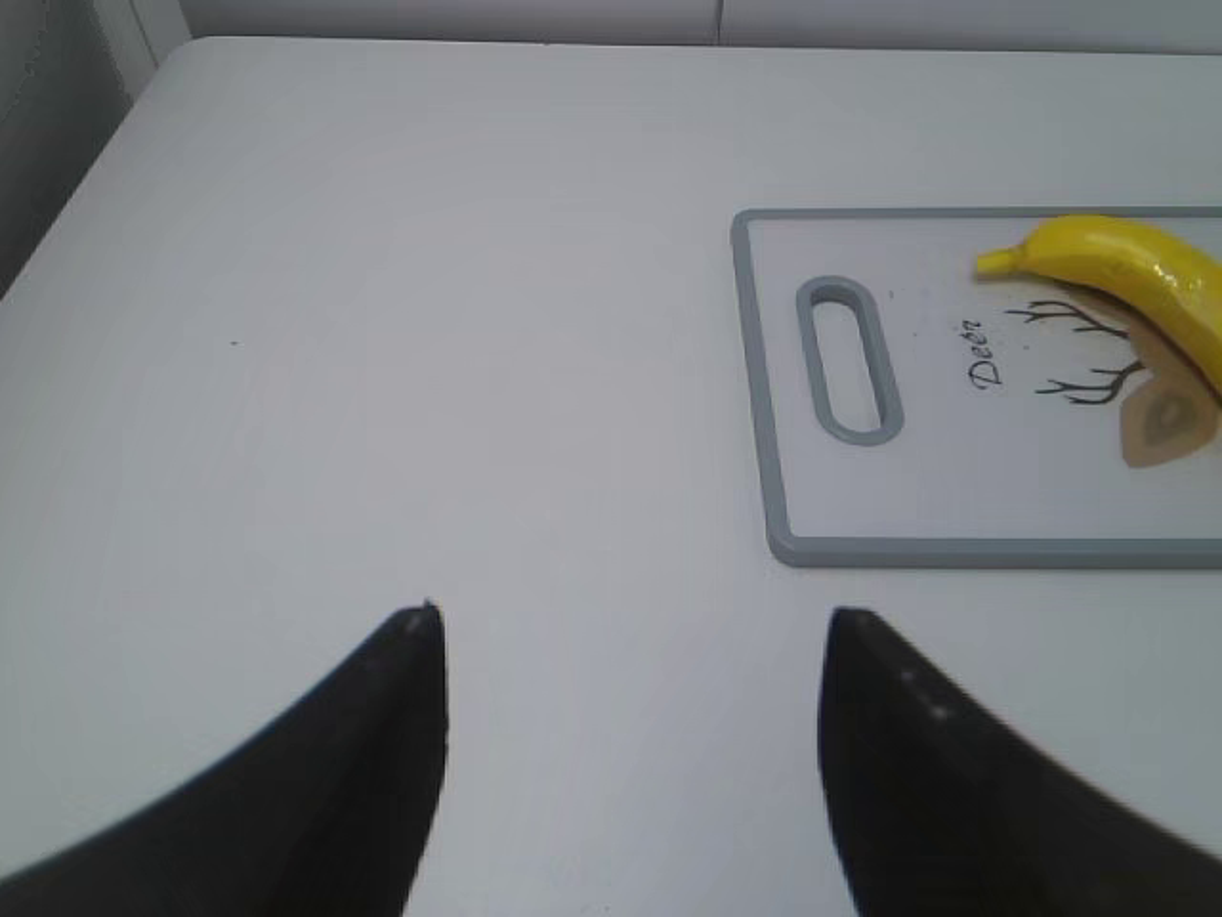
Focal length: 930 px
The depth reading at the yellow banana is 44.4 cm.
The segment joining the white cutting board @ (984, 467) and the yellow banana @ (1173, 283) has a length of 13.5 cm.
